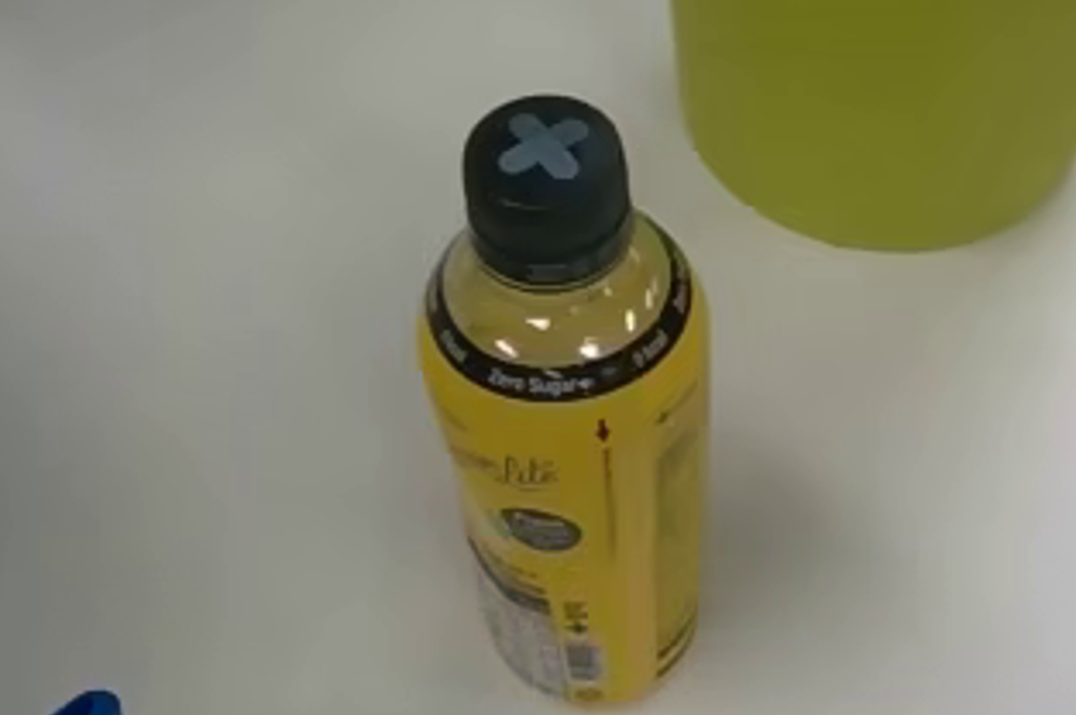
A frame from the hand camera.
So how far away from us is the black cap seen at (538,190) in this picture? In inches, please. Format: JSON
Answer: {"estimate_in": 9.5}
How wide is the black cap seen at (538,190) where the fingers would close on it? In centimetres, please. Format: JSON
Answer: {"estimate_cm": 2.9}
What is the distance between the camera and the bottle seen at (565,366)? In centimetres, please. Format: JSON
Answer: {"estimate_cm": 26.3}
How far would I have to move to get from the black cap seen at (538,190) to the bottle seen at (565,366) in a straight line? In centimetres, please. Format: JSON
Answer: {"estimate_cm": 3.9}
